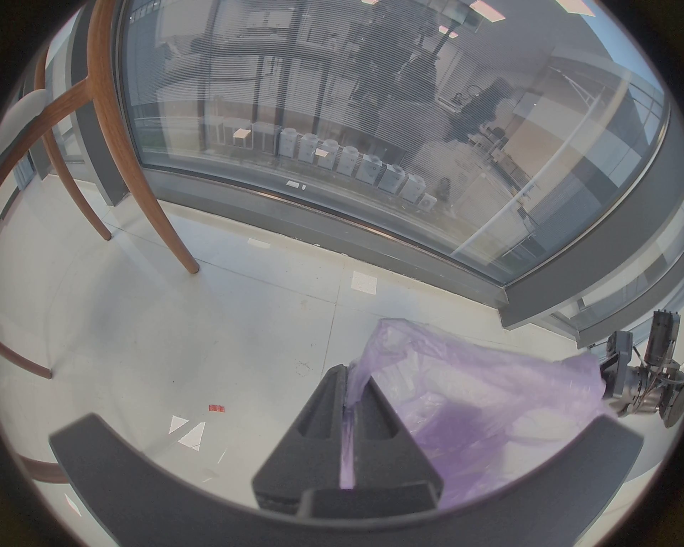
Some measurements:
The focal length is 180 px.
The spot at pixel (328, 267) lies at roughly 453 mm from the camera.
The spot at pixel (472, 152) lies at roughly 290 mm from the camera.
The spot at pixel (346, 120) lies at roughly 296 mm from the camera.
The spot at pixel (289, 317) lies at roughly 365 mm from the camera.
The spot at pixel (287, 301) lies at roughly 381 mm from the camera.
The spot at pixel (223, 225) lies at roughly 423 mm from the camera.
